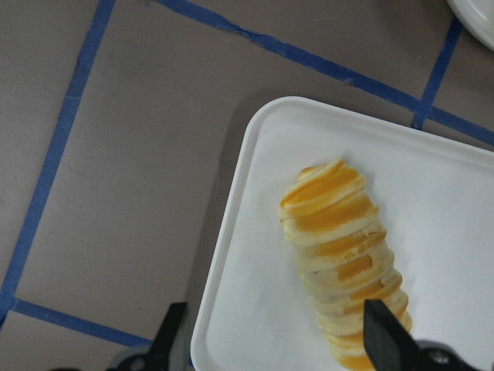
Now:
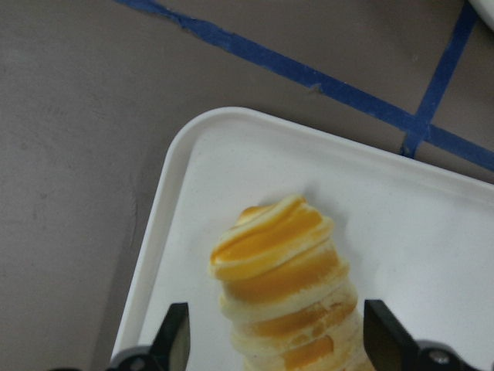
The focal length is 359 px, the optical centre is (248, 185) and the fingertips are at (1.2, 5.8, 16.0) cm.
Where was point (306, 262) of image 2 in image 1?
[350, 202]
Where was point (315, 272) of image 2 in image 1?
[357, 209]
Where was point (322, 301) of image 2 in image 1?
[362, 229]
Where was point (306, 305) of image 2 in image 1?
[352, 232]
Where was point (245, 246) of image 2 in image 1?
[308, 192]
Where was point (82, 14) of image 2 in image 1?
[181, 33]
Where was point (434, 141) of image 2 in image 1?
[435, 119]
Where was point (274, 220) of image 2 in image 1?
[327, 174]
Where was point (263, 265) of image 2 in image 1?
[322, 204]
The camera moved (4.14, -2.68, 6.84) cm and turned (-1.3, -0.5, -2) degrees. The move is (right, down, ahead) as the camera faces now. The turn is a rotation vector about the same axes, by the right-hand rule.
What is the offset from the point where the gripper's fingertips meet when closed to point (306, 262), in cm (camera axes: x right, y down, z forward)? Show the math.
Match in image 1: (350, 202)
Lens distortion: small
Without the rotation = (350, 202) rotated by (1.3, 0.5, 2) degrees = (353, 197)
Disparity in y = 197 - 262 = -65 px
Pixels from centre = 197 - 185 = 12 px
Depth = (focal length * move down - pixels from centre * move ahead) / disparity = (359 * (-2.68) - 12 * 6.84) / (-65) = (-962.12 - 82.08) / (-65) = -1044.2 / (-65) = 16.1 cm
Right of the camera = (x - centre x) * depth / focal length = (306 - 248) * 16.1 / 359 = 2.6 cm
Down from the camera = (y - centre y) * depth / focal length = (262 - 185) * 16.1 / 359 = 3.5 cm
From the fingertips = (right, down, depth) - fingertips = (2.6, 3.5, 16.1) - (1.2, 5.8, 16.0) = (1.4, -2.3, 0.1) cm
Would the fingertips close on that exact spot? no
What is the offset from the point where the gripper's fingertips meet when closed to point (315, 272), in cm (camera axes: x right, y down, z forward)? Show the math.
Match in image 1: (357, 209)
Lens distortion: small
Without the rotation = (357, 209) rotated by (1.3, 0.5, 2) degrees = (360, 205)
Disparity in y = 205 - 272 = -67 px
Pixels from centre = 205 - 185 = 20 px
Depth = (focal length * move down - pixels from centre * move ahead) / disparity = (359 * (-2.68) - 20 * 6.84) / (-67) = (-962.12 - 136.8) / (-67) = -1098.92 / (-67) = 16.4 cm
Right of the camera = (x - centre x) * depth / focal length = (315 - 248) * 16.4 / 359 = 3.1 cm
Down from the camera = (y - centre y) * depth / focal length = (272 - 185) * 16.4 / 359 = 4.0 cm
From the fingertips = (right, down, depth) - fingertips = (3.1, 4.0, 16.4) - (1.2, 5.8, 16.0) = (1.9, -1.8, 0.4) cm
Would the fingertips close on that exact spot? maybe
